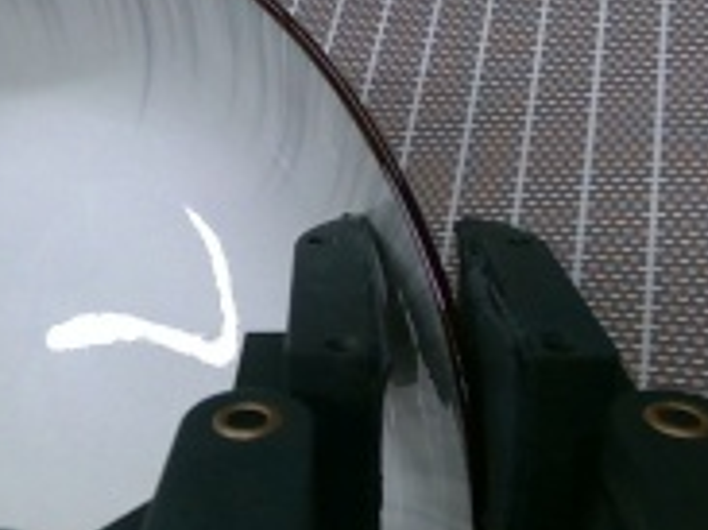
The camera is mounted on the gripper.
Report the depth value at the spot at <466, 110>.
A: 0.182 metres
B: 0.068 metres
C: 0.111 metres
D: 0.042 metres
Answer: A
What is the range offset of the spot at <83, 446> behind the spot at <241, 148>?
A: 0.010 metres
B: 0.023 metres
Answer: B
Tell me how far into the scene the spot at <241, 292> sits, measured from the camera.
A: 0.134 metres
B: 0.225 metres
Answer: A
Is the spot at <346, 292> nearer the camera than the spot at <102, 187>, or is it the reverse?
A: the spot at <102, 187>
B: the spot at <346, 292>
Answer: B
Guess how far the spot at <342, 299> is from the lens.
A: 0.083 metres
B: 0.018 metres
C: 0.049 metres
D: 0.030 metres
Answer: A
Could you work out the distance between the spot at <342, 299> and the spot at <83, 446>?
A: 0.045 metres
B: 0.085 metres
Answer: B
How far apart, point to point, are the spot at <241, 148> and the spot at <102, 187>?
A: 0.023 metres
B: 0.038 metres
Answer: B
